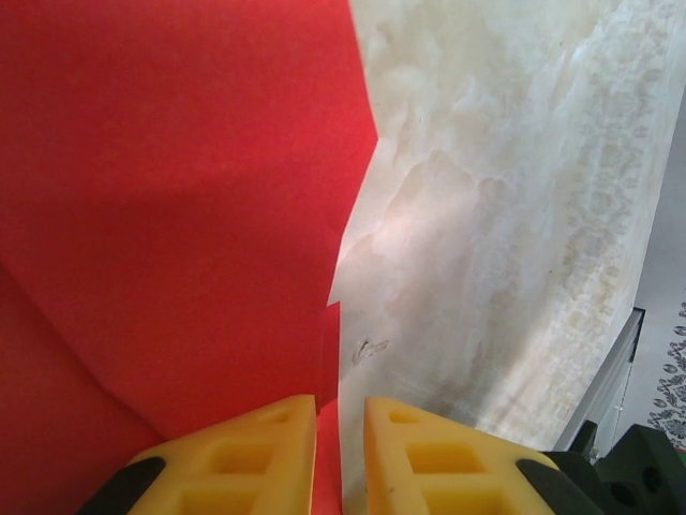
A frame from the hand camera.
### Gripper needs to face the creased red paper sheet at 172,215. What's the shift across and up/down?
Options: left: 2.5 centimeters, up: 5.1 centimeters | right: 2.5 centimeters, up: 5.1 centimeters | left: 2.5 centimeters, down: 5.1 centimeters | right: 2.5 centimeters, down: 5.1 centimeters
left: 2.5 centimeters, up: 5.1 centimeters

### Tell me the distance from the camera to the creased red paper sheet at 172,215.
Options: 6.1 centimeters | 10.1 centimeters
6.1 centimeters

